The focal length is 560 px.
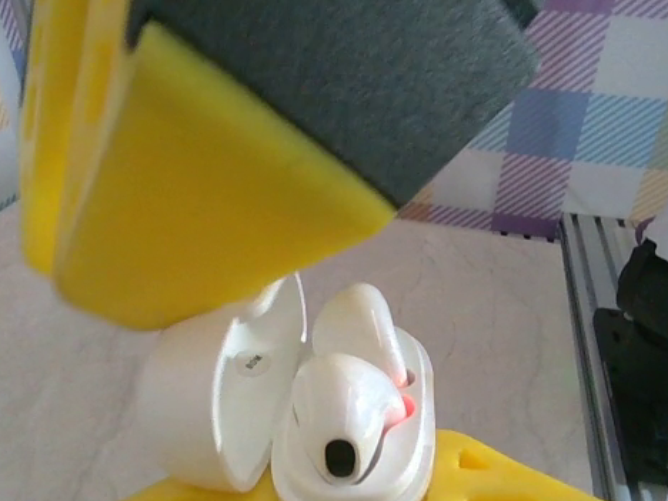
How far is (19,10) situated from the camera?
754mm

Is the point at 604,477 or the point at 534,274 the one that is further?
the point at 534,274

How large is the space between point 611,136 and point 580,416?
38.7 cm

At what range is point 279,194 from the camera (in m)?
0.06

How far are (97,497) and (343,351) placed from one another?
0.40 m

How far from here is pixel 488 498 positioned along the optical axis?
0.07 metres

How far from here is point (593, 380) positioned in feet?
1.62

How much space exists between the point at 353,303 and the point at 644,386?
46.8 cm

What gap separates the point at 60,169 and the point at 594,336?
0.55m

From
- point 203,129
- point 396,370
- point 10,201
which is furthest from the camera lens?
point 10,201

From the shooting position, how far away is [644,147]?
0.68 meters

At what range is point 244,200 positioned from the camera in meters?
0.06

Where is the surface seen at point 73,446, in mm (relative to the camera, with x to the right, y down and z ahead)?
(-201, 151, 432)

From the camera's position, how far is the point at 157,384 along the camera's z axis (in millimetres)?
65

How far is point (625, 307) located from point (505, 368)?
0.12 metres

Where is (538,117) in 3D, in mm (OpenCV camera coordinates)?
(257, -166, 696)

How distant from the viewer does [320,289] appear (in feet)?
1.97

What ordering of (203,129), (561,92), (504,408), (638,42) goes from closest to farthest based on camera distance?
1. (203,129)
2. (504,408)
3. (638,42)
4. (561,92)

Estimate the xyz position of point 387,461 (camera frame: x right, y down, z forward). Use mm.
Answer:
(6, 25, 65)

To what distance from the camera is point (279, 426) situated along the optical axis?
7.1 centimetres

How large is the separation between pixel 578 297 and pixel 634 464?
0.704 feet

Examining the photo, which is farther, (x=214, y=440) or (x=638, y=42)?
(x=638, y=42)
